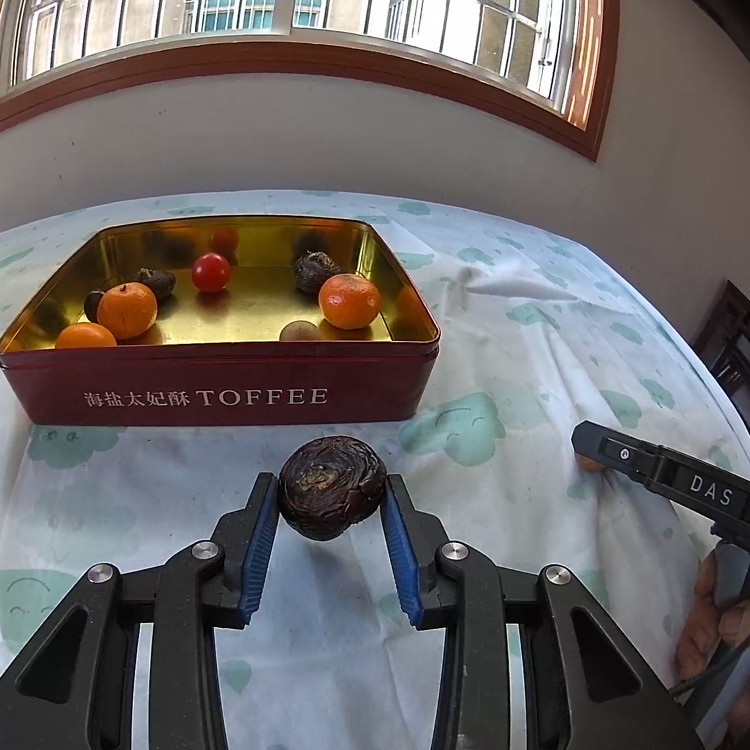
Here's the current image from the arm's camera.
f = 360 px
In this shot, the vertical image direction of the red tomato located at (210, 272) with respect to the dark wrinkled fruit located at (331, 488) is up.
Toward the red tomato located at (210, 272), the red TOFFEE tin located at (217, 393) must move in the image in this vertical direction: up.
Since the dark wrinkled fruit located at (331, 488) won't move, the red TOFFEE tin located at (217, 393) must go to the right in the image to meet it.
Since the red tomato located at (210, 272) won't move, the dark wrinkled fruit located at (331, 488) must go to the left in the image to meet it.
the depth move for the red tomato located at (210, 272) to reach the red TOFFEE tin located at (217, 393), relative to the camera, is closer
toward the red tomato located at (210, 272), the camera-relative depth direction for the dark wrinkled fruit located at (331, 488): farther
